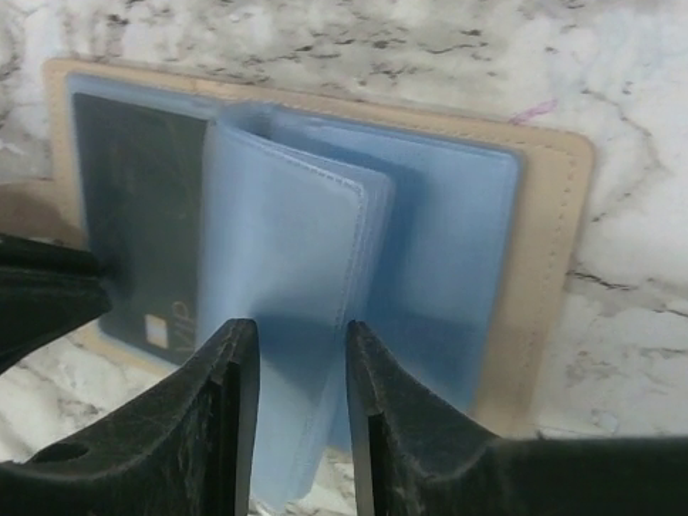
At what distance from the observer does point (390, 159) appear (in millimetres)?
148

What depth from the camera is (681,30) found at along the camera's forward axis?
118mm

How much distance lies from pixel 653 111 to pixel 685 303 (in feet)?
0.138

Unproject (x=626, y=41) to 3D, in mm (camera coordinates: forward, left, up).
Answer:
(123, -56, 43)

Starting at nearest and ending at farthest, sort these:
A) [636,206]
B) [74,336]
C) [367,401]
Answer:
[367,401] → [636,206] → [74,336]

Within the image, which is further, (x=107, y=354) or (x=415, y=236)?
(x=107, y=354)

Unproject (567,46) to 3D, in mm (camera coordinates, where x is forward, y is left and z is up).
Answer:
(127, -46, 43)

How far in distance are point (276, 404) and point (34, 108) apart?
12.7 cm

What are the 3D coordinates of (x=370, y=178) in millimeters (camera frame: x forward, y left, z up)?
(143, -6, 18)

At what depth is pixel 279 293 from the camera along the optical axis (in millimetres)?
154

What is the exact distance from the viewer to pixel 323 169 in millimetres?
141

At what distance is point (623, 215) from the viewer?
0.439 feet

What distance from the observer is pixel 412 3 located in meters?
0.137

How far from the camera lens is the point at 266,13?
0.502ft

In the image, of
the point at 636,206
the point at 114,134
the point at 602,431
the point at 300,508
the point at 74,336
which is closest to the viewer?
the point at 636,206

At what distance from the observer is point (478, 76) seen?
13.7cm

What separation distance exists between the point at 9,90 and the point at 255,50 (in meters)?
0.100

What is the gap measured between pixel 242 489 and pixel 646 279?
0.096 m

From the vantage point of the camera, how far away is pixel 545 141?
0.444ft

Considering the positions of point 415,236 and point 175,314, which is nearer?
point 415,236

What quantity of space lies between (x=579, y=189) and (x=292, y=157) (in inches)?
2.54

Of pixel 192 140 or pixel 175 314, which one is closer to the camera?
pixel 192 140
